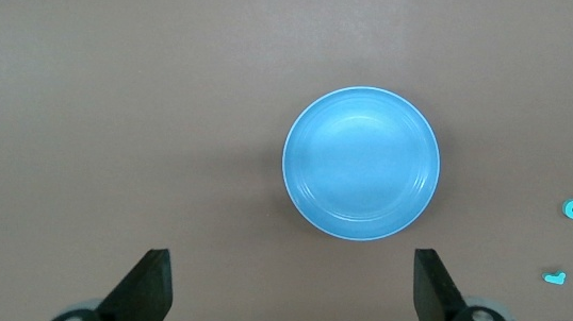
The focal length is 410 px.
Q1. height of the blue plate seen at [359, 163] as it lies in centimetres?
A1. Its top is 2.0 cm up.

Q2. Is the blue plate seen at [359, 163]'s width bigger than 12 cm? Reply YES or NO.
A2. YES

